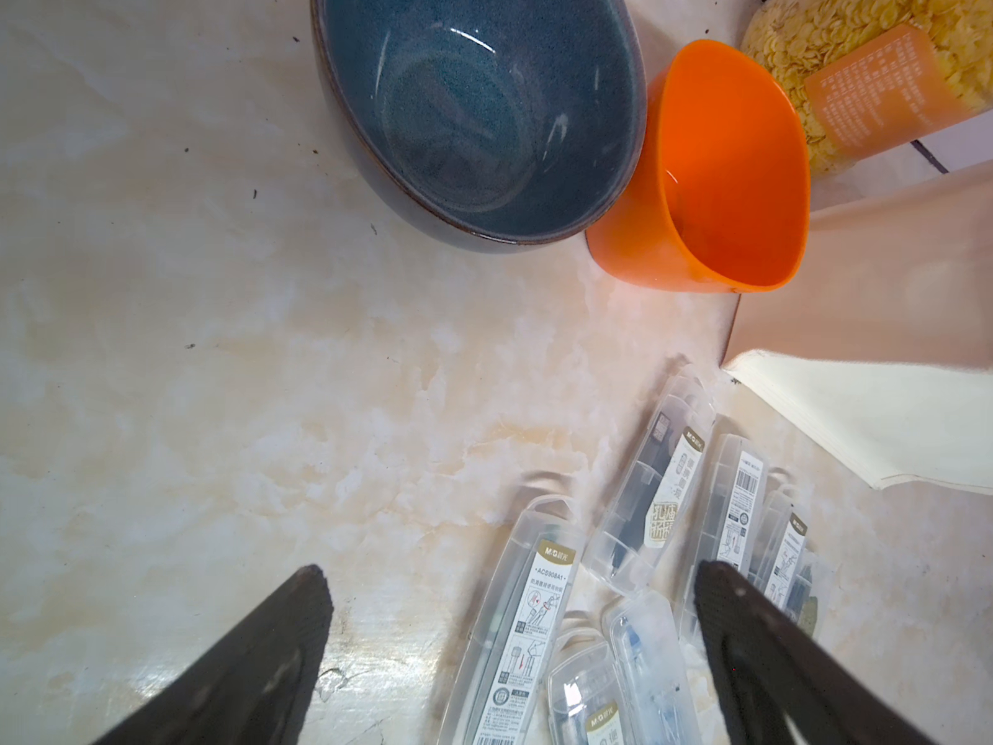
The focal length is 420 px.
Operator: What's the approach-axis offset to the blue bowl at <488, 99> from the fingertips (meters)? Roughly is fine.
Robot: 0.19 meters
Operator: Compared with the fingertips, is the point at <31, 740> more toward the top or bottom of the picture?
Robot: bottom
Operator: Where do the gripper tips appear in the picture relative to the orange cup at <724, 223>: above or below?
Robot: below
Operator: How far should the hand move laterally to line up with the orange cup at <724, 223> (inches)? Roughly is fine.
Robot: right by 5 inches
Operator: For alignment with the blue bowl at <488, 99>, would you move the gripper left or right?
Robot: left
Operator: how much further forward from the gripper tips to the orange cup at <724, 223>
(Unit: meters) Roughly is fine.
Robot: 0.21 meters
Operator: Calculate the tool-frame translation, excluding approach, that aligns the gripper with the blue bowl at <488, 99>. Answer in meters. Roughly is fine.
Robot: left by 0.01 meters; up by 0.10 meters
